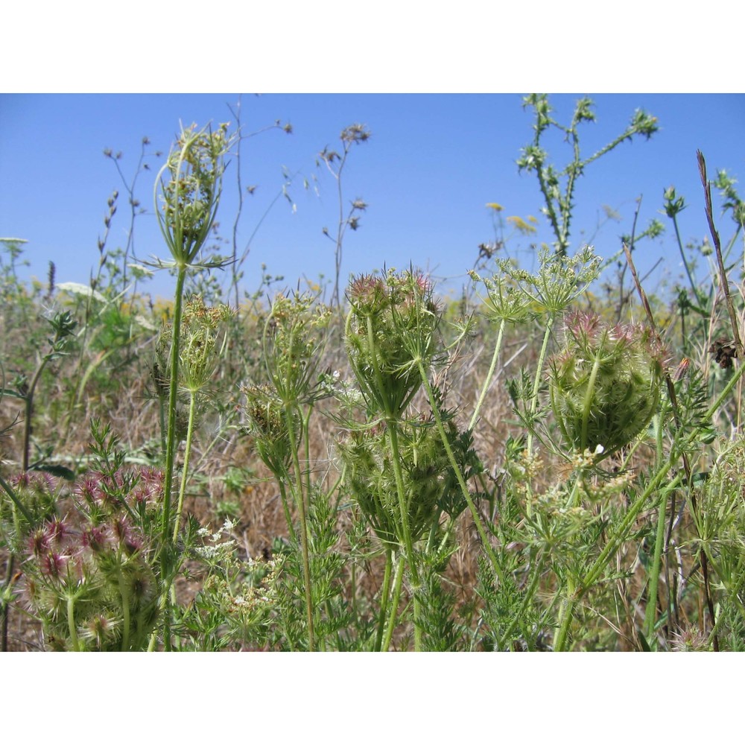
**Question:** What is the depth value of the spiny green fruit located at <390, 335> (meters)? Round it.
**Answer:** Estimated at 0.31 meters.

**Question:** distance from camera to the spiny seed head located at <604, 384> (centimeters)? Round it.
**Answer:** The camera is 30 centimeters from the spiny seed head located at <604, 384>.

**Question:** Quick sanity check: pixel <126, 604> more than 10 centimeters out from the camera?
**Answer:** yes

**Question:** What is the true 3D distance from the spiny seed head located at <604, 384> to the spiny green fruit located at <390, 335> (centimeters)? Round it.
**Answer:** Best guess: 7 centimeters.

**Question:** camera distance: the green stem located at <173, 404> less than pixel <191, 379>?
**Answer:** yes

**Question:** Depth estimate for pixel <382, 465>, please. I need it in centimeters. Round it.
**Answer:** 33 centimeters or so.

